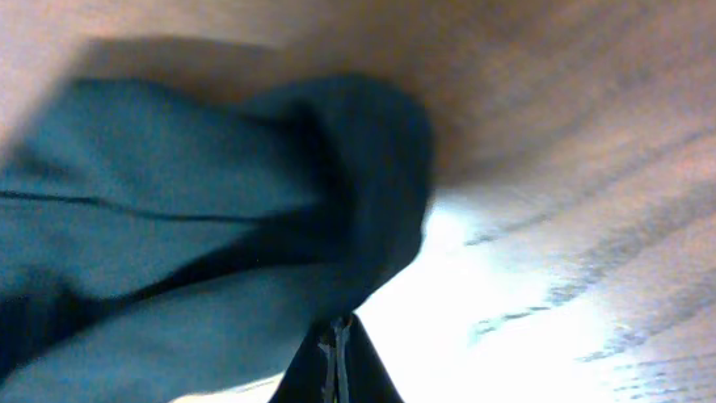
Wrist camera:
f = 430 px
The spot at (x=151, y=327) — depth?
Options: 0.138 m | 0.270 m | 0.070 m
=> 0.138 m
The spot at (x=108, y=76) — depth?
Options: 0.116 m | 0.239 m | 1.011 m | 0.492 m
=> 0.116 m
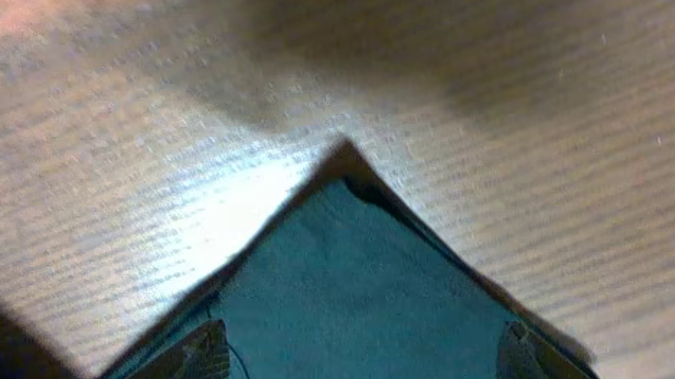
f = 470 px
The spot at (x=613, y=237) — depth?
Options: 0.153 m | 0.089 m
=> 0.153 m
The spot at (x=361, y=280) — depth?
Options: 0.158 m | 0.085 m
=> 0.158 m
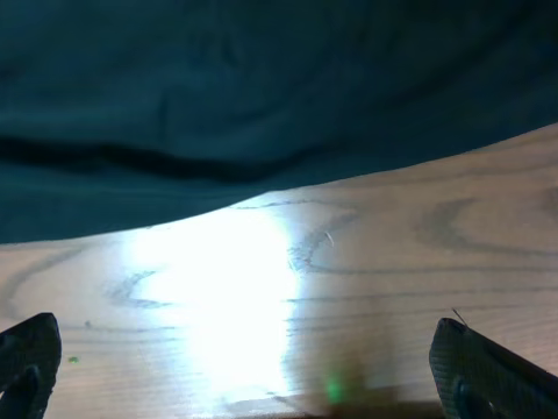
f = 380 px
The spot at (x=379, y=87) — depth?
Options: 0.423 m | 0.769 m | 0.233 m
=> 0.233 m
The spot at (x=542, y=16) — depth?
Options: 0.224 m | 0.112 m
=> 0.224 m
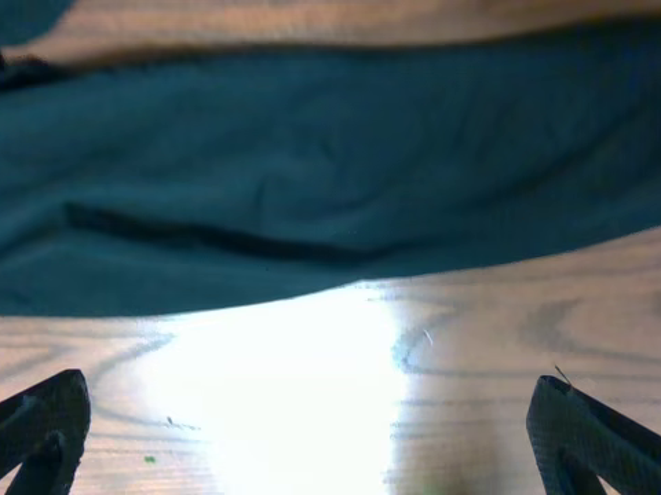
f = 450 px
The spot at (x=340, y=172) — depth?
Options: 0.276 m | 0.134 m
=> 0.276 m
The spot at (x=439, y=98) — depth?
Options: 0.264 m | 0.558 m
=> 0.264 m
